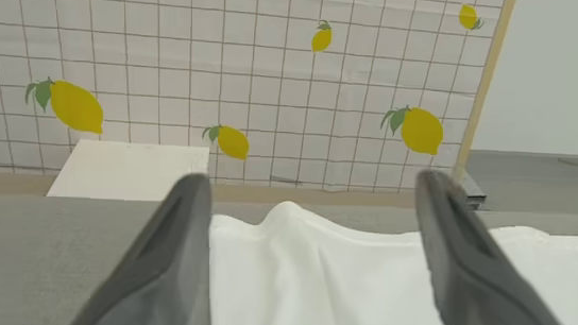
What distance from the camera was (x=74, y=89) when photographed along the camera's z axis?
84.6 centimetres

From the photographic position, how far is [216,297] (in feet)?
1.022

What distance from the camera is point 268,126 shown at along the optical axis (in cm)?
90.9

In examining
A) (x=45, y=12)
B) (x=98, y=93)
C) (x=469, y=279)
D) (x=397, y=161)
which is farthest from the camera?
(x=397, y=161)

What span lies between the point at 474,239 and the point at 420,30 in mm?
800

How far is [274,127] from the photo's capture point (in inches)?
35.90

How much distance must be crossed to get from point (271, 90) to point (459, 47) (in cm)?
32.4

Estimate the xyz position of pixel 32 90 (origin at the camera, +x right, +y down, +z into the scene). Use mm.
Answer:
(-419, -118, 839)

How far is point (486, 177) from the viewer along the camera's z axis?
122.3cm

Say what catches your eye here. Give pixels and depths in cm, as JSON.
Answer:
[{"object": "tiled lemon-patterned wall", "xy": [92, 0], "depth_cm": 77.4}]

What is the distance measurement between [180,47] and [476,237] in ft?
2.557

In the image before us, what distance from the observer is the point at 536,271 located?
1.185 ft

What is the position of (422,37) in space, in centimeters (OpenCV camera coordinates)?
(21.9, -20.8, 85.0)

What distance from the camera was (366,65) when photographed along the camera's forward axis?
34.15 inches

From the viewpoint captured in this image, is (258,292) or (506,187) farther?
(506,187)

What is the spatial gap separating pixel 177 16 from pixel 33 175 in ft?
1.309

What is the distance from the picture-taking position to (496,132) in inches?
45.28
